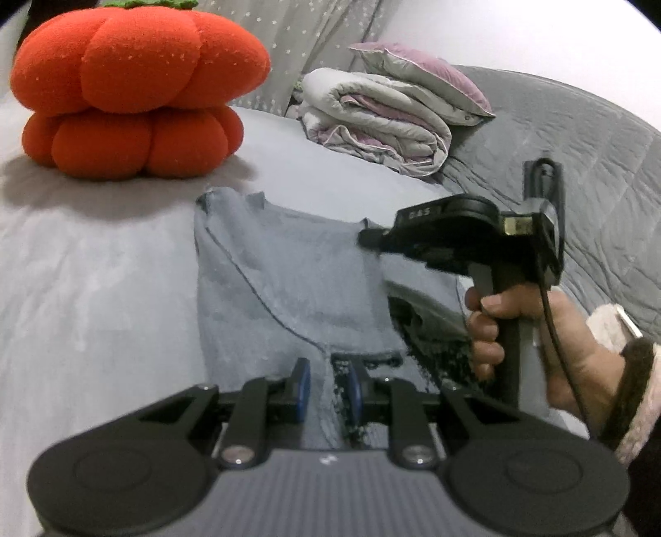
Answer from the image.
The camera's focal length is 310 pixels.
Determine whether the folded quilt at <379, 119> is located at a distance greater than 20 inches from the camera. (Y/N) Y.
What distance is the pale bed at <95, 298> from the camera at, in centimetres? Approximately 16 centimetres.
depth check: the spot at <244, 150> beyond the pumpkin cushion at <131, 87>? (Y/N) Y.
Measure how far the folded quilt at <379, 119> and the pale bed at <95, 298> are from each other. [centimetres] Approximately 92 centimetres.
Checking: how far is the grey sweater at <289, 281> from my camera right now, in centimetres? Approximately 21 centimetres.
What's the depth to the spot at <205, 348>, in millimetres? Approximately 164 millimetres.
